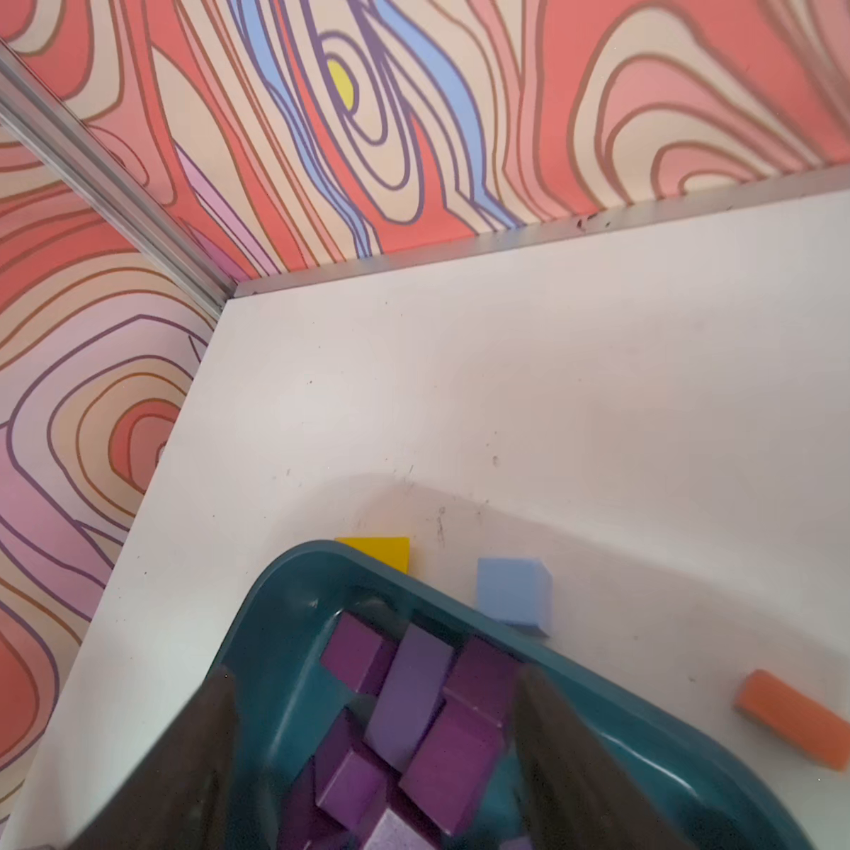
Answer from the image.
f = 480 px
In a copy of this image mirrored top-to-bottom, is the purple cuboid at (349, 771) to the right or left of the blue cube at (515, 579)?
left
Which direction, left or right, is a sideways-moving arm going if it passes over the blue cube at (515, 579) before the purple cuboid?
left
